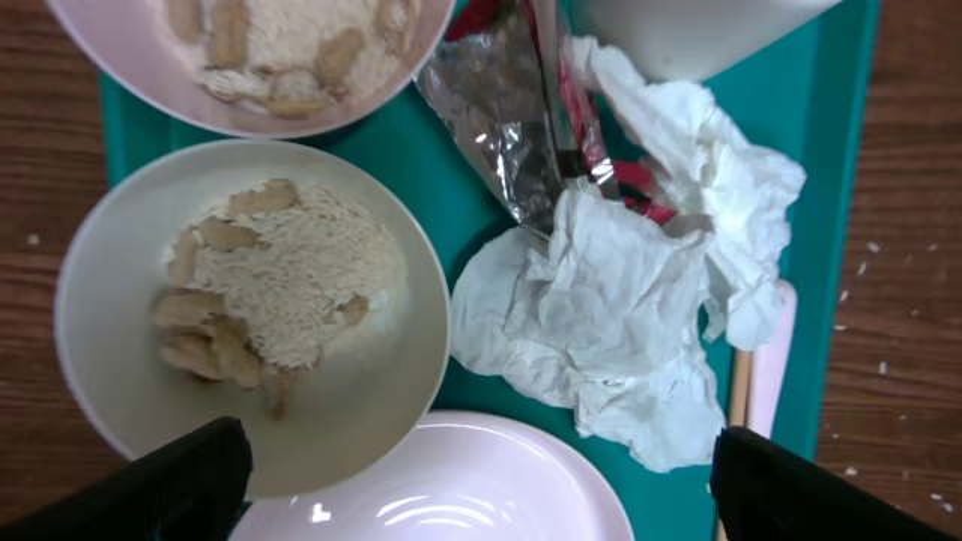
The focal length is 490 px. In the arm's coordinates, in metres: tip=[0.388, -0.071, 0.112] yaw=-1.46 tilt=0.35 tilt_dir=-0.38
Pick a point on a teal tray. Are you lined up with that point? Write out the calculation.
Teal tray: pixel (789, 92)
Where the gripper would land: (442, 339)
Offset right in the image: about 0.162 m
Offset up in the image: about 0.097 m
Image right, in the arm's axes = (cos(yaw), sin(yaw)) = (cos(-1.46), sin(-1.46)) = (0.111, -0.994)
Image up, in the arm's axes = (-sin(yaw), cos(yaw)) = (0.994, 0.111)
Move = offset right * image right + offset up * image up = 0.162 * (0.111, -0.994) + 0.097 * (0.994, 0.111) = (0.114, -0.150) m
Goal = tip + move = (0.388, -0.071) + (0.114, -0.150) = (0.502, -0.221) m
Distance to move = sqrt(0.114^2 + (-0.150)^2) = 0.188 m
Lined up (within 0.02 m)? 0.188 >= 0.02, so no
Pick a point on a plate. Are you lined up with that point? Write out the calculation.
Plate: pixel (483, 480)
Where the gripper would land: (442, 339)
Offset right in the image: about 0.022 m
Offset up in the image: about -0.081 m
Image right, in the arm's axes = (cos(yaw), sin(yaw)) = (cos(-1.46), sin(-1.46)) = (0.111, -0.994)
Image up, in the arm's axes = (-sin(yaw), cos(yaw)) = (0.994, 0.111)
Move = offset right * image right + offset up * image up = 0.022 * (0.111, -0.994) + (-0.081) * (0.994, 0.111) = (-0.078, -0.031) m
Goal = tip + move = (0.388, -0.071) + (-0.078, -0.031) = (0.310, -0.102) m
Distance to move = sqrt((-0.078)^2 + (-0.031)^2) = 0.084 m
Lined up (within 0.02 m)? 0.084 >= 0.02, so no
